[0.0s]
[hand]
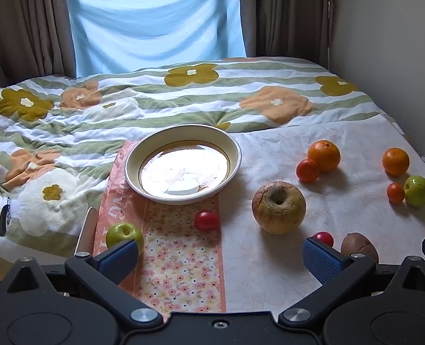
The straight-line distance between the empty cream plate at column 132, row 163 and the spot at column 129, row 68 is 138.5 cm.
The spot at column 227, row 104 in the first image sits 101.7 cm from the camera.
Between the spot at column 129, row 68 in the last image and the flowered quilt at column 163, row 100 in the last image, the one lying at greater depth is the spot at column 129, row 68 in the last image.
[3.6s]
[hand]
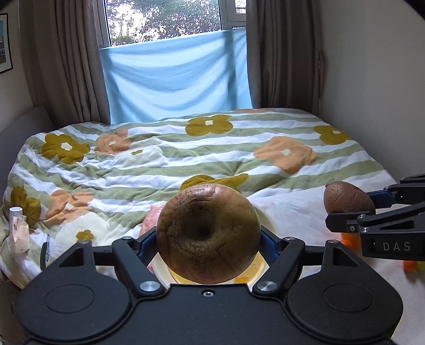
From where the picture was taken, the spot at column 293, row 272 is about 7.3 cm away.
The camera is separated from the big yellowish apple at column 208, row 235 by 11.4 cm.
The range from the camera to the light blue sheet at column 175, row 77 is 132.4 cm.
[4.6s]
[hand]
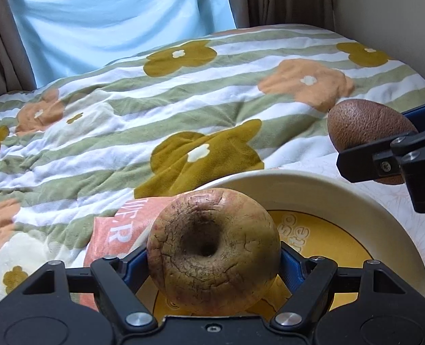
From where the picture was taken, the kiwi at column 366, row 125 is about 11.3 cm away.
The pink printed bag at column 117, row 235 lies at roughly 19.6 cm from the camera.
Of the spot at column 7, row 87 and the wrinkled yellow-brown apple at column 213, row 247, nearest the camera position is the wrinkled yellow-brown apple at column 213, row 247.
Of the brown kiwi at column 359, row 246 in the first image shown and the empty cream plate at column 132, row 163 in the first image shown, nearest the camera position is the brown kiwi.
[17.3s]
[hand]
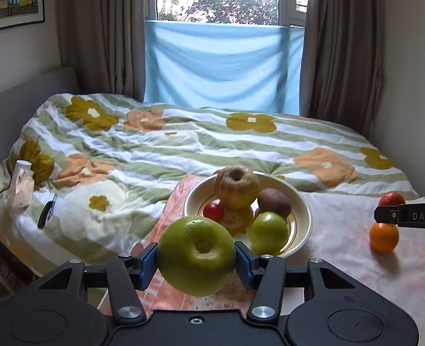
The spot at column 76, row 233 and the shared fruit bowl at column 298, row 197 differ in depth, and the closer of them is the shared fruit bowl at column 298, row 197.
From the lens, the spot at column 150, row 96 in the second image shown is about 138.4 cm away.
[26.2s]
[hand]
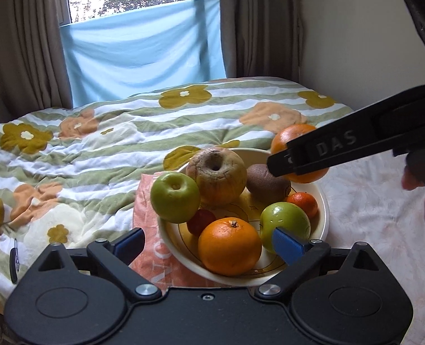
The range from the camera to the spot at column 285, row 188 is 24.5 cm.
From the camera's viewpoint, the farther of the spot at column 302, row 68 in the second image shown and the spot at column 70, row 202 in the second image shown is the spot at column 302, row 68 in the second image shown.
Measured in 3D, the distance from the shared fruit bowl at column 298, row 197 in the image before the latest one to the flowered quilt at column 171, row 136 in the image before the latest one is 78.8 cm.
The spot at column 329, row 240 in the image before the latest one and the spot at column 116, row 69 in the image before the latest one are 156.9 cm apart.
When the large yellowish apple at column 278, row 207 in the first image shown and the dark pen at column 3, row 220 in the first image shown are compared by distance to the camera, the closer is the large yellowish apple.
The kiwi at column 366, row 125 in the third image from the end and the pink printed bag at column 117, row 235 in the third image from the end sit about 19.6 cm from each other.
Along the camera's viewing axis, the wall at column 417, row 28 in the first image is 69.4 cm out.
